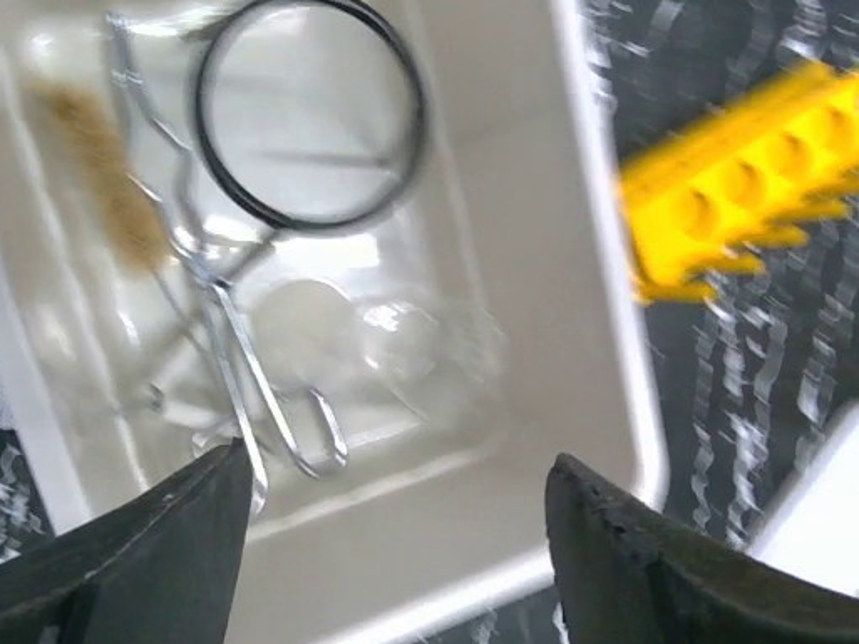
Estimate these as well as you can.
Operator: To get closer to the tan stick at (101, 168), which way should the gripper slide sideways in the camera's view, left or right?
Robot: Left
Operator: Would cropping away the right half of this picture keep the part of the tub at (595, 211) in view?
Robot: No
